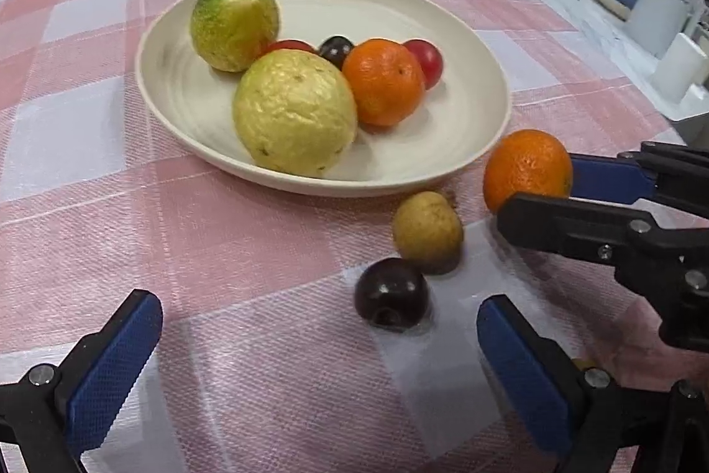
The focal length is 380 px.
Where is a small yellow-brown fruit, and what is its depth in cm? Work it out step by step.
Location: (427, 232)
Opposite edges: (394, 245), (462, 223)
Size in the image = sqrt((462 - 394)^2 + (245 - 223)^2) = 71 px
True size: about 2.6 cm
Distance = focal length * true size / size in the image = 380 * 2.6 / 71 = 13.9 cm
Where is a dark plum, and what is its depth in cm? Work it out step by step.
Location: (391, 293)
Opposite edges: (357, 313), (424, 279)
Size in the image = sqrt((424 - 357)^2 + (313 - 279)^2) = 75 px
True size: about 2.4 cm
Distance = focal length * true size / size in the image = 380 * 2.4 / 75 = 12.2 cm
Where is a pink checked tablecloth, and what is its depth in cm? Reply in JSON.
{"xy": [17, 166], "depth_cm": 14.9}
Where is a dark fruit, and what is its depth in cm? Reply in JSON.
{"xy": [336, 47], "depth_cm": 18.4}
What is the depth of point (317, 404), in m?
0.108
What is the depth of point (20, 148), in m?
0.155
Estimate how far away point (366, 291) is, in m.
0.117
